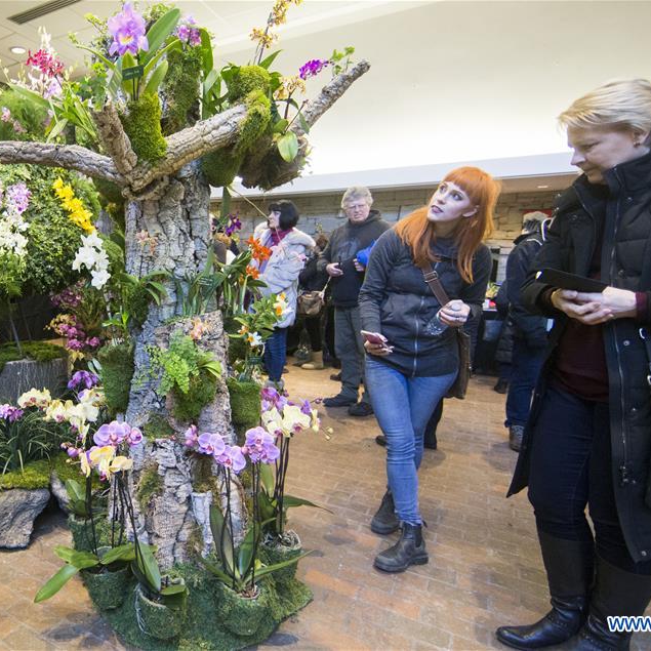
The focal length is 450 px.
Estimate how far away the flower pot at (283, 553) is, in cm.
183.6
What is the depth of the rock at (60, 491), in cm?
231.1
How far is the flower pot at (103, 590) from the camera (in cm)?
167.6
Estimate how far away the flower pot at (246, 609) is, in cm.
156.4
